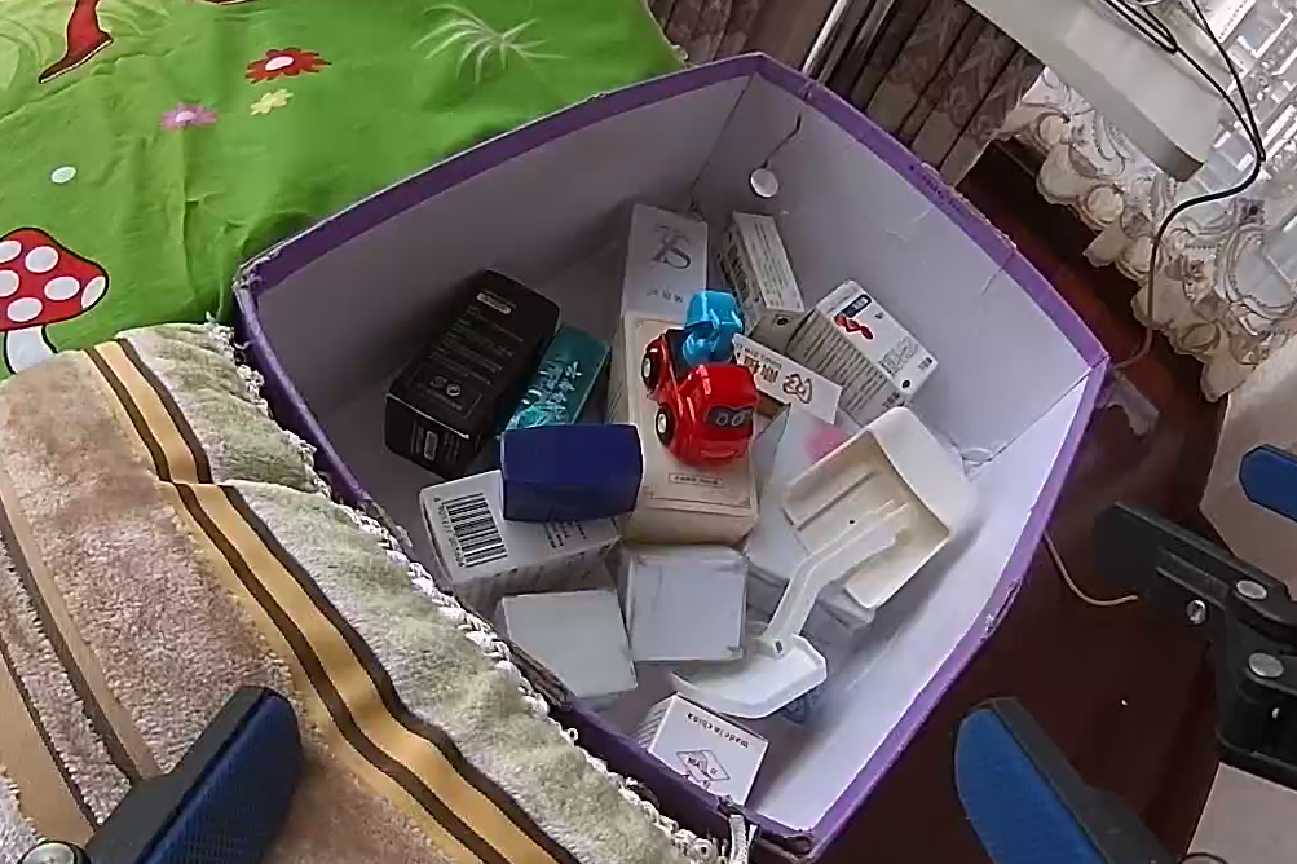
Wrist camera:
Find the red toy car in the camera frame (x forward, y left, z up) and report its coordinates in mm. (288, -28, 29)
